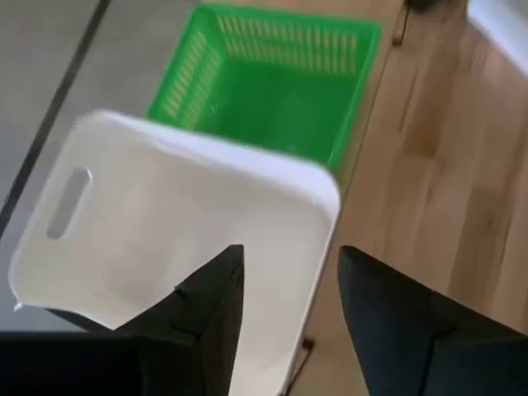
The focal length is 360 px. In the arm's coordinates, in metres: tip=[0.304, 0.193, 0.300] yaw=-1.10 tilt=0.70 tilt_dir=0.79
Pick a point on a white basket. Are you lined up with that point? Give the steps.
White basket: pixel (175, 230)
Going straight down, the gripper lands at: (346, 299)
Error right in the image ≈ -0.134 m
Error up in the image ≈ 0.054 m
Image right, in the arm's axes = (cos(yaw), sin(yaw)) = (cos(-1.10), sin(-1.10)) = (0.454, -0.891)
Image up, in the arm's axes = (-sin(yaw), cos(yaw)) = (0.891, 0.454)
Move = error right · image right + error up · image up = -0.134 · (0.454, -0.891) + 0.054 · (0.891, 0.454) = (-0.013, 0.144) m
Target = tip + move = (0.304, 0.193) + (-0.013, 0.144) = (0.291, 0.337) m
Distance to move = √((-0.013)² + 0.144²) = 0.145 m
Lined up (within 0.02 m)? 0.145 ≥ 0.02, so no
